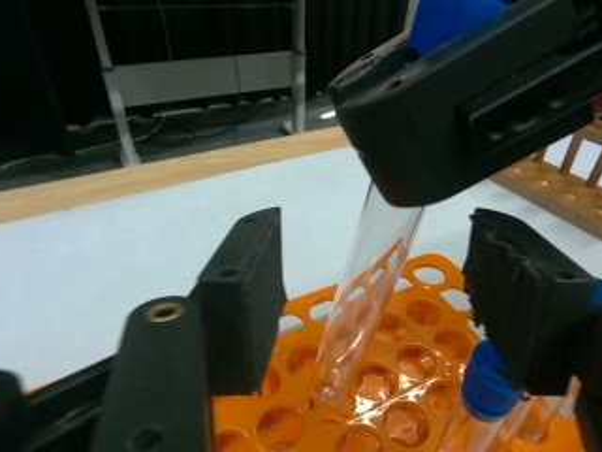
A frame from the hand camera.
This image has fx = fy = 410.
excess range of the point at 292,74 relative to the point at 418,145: 1.766m
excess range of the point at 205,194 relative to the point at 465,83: 0.329m
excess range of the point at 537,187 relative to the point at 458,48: 0.318m
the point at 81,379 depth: 0.069m
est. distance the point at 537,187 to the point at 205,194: 0.321m
